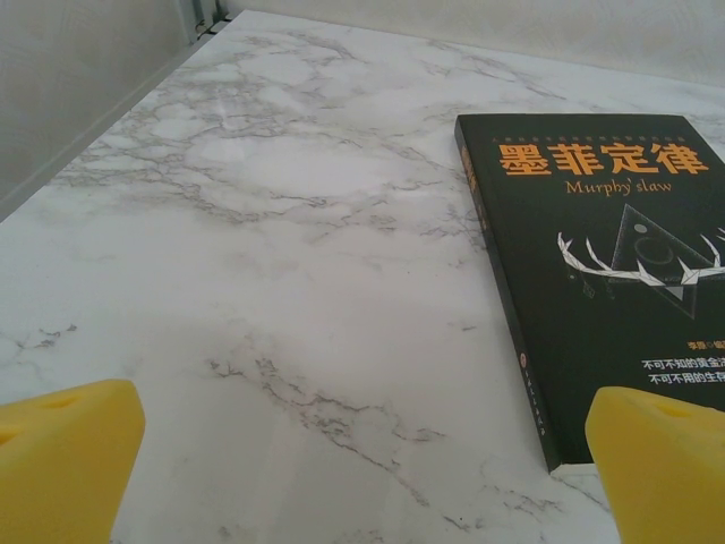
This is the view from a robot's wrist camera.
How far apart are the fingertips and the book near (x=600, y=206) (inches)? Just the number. 7.4
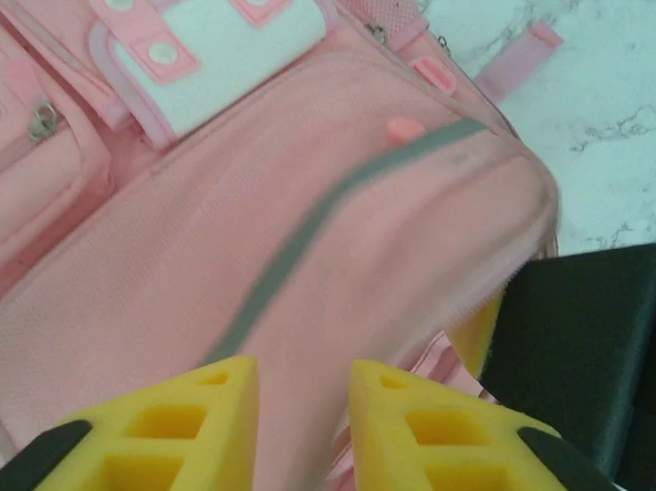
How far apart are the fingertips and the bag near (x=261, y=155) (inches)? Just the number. 4.7
